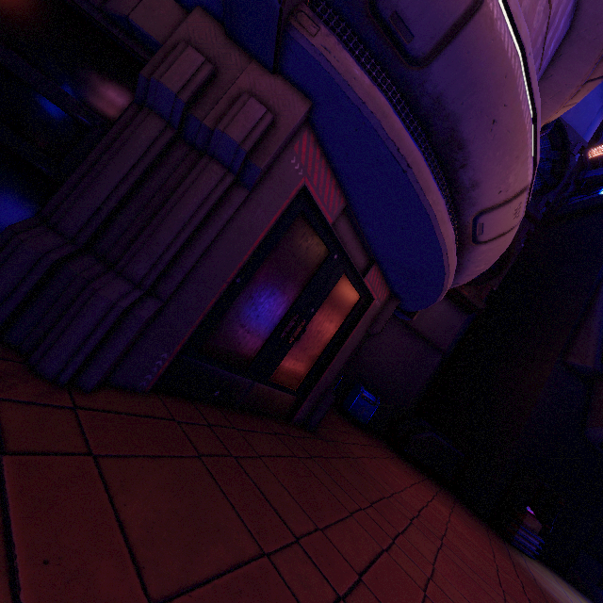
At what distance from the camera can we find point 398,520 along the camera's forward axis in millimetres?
4176

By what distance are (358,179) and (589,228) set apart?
1471 centimetres

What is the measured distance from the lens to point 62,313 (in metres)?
2.24

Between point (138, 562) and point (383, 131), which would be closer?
point (138, 562)

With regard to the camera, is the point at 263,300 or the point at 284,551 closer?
the point at 284,551

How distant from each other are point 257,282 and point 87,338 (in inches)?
66.2

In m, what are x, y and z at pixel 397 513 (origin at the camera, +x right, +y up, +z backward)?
(1.41, -3.12, -4.45)

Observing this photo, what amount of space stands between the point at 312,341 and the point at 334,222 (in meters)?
1.87

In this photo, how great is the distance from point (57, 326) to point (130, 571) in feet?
5.33

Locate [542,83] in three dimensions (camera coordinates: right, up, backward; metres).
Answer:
(4.45, 4.03, -5.57)

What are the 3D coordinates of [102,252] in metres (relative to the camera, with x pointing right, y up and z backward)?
(-1.61, 0.39, -2.44)

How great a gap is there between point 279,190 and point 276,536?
9.42ft

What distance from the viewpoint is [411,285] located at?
4.75 m

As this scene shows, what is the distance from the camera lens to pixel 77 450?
173 cm

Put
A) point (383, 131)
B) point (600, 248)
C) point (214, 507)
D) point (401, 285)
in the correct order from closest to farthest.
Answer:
1. point (214, 507)
2. point (383, 131)
3. point (401, 285)
4. point (600, 248)

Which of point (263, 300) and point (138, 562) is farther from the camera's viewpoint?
point (263, 300)

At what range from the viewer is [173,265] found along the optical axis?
252cm

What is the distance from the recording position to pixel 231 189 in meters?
2.60

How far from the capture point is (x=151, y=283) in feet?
7.89

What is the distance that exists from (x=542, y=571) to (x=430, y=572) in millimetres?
7628

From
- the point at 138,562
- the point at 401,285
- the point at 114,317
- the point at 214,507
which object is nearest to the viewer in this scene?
the point at 138,562

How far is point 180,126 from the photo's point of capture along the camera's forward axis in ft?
8.05

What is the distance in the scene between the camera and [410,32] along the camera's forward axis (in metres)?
2.21
